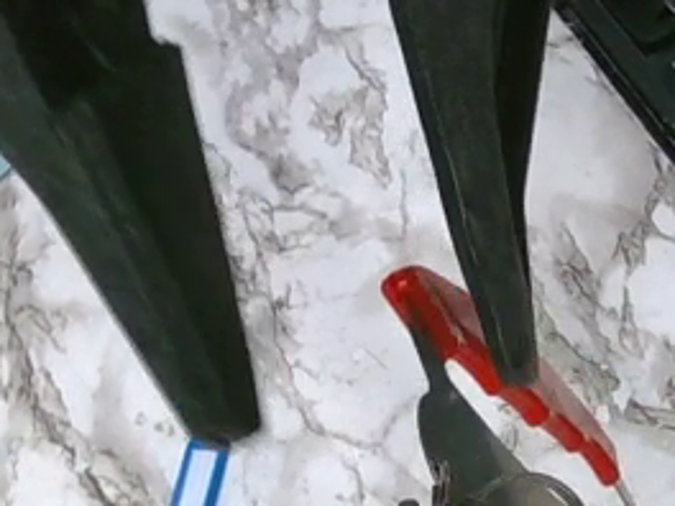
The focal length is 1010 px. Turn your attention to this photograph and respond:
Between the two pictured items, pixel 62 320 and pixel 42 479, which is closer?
pixel 42 479

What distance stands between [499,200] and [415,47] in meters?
0.021

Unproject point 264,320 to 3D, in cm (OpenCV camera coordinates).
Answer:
(-3.4, 3.3, 48.8)

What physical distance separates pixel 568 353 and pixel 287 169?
18.4 cm

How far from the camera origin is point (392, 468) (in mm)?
424

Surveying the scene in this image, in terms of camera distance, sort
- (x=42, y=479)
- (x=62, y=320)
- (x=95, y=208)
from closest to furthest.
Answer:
1. (x=95, y=208)
2. (x=42, y=479)
3. (x=62, y=320)

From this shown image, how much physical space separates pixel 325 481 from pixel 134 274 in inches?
12.60

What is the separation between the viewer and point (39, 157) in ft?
0.412

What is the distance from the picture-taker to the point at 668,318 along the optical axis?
0.401 metres

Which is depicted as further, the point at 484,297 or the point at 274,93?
the point at 274,93

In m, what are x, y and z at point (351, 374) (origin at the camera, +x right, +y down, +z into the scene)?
(0.007, 0.055, 0.454)

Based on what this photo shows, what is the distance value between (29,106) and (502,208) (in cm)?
5.6

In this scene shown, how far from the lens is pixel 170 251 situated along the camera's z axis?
0.133 meters

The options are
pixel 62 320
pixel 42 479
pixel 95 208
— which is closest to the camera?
pixel 95 208

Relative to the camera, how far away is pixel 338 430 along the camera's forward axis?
17.45 inches

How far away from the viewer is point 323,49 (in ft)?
1.814

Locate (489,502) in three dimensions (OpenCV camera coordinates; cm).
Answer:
(2.3, 3.8, 14.8)

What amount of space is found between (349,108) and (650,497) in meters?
0.254

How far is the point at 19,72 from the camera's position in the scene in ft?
0.401

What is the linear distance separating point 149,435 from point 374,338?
120 mm

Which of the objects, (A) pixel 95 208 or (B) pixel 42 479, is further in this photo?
(B) pixel 42 479

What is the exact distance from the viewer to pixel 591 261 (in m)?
0.428

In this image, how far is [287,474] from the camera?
444 mm
